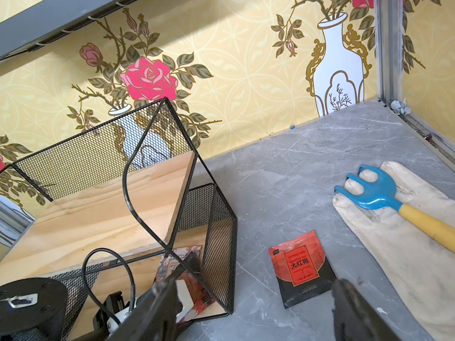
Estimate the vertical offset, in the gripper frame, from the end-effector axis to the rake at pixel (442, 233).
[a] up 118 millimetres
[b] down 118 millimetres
b
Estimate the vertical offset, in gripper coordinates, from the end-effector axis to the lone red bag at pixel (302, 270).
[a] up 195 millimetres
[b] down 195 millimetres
b
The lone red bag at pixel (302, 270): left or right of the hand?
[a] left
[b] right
b
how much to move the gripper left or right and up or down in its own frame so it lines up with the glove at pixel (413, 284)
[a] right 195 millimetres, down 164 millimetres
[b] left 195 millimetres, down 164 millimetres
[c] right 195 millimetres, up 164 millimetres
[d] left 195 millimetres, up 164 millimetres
a
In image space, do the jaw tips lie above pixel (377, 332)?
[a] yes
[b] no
a
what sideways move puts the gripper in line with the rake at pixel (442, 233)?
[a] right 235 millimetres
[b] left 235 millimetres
a
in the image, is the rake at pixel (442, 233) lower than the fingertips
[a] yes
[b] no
b
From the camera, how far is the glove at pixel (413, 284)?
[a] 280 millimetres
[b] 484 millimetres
a
